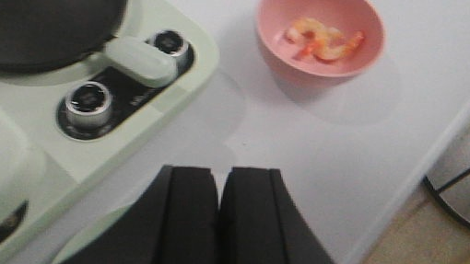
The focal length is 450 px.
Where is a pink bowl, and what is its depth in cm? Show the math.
Location: (323, 0)
Edges: (258, 7), (382, 48)
Apparent size = √((382 - 258)² + (48 - 7)²) = 131 px
Actual size ≈ 13.3 cm
Distance from the camera = focal length · actual size / apparent size = 450 · 13.3 / 131 = 45.7 cm
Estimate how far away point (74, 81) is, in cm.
38.1
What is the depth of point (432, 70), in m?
0.527
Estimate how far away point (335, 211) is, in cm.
41.3
